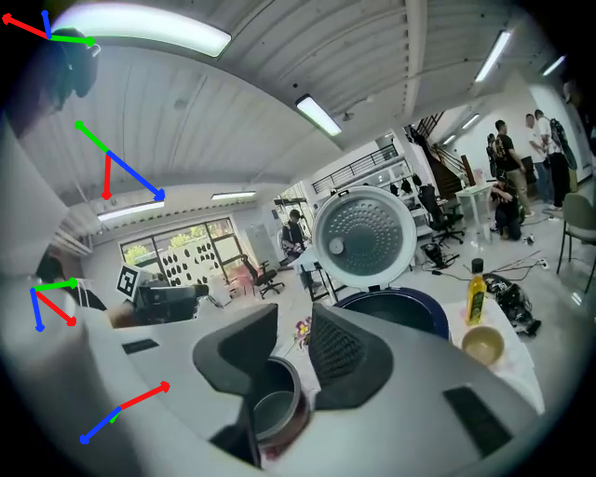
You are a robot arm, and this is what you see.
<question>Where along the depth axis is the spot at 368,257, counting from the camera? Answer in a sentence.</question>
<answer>The z-distance from the camera to the spot at 368,257 is 0.35 m.</answer>
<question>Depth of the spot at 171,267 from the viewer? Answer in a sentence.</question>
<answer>The range from the camera to the spot at 171,267 is 3.19 m.</answer>
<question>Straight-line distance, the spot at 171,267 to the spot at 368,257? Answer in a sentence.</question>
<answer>The distance separating the spot at 171,267 and the spot at 368,257 is roughly 4.82 m.</answer>
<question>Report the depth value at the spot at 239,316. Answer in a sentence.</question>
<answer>The spot at 239,316 lies at roughly 0.07 m from the camera.</answer>
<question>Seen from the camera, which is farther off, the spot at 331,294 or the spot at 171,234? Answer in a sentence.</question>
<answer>Between the spot at 171,234 and the spot at 331,294, the one that lies farther from the camera is the spot at 171,234.</answer>
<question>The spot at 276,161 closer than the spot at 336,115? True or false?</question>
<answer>False</answer>
